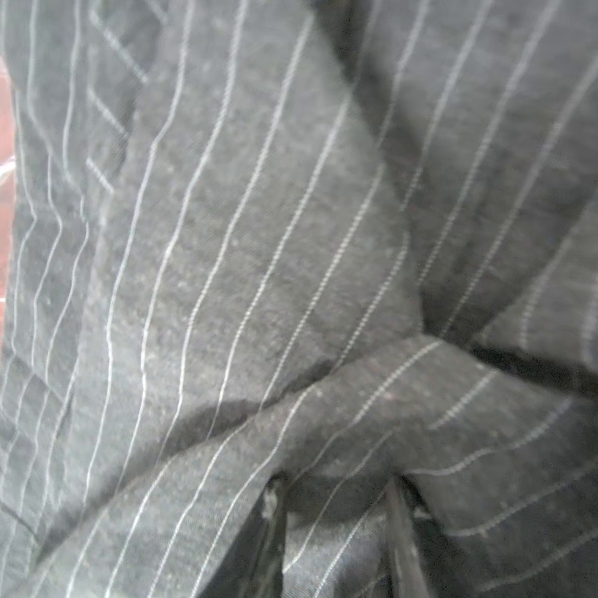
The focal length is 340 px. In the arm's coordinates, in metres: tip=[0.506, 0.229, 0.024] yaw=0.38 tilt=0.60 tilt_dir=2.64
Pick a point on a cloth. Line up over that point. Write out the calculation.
Cloth: pixel (433, 238)
Where the gripper would land: (328, 492)
Offset right in the image ≈ 0.028 m
Offset up in the image ≈ 0.064 m
Image right, in the arm's axes = (cos(yaw), sin(yaw)) = (cos(0.38), sin(0.38)) = (0.929, 0.371)
Image up, in the arm's axes = (-sin(yaw), cos(yaw)) = (-0.371, 0.929)
Move = offset right × image right + offset up × image up = 0.028 × (0.929, 0.371) + 0.064 × (-0.371, 0.929) = (0.002, 0.070) m
Goal = tip + move = (0.506, 0.229) + (0.002, 0.070) = (0.508, 0.299) m
Distance to move = √(0.002² + 0.070²) = 0.070 m
Lined up before moving (within 0.02 m)? 0.070 ≥ 0.02, so no
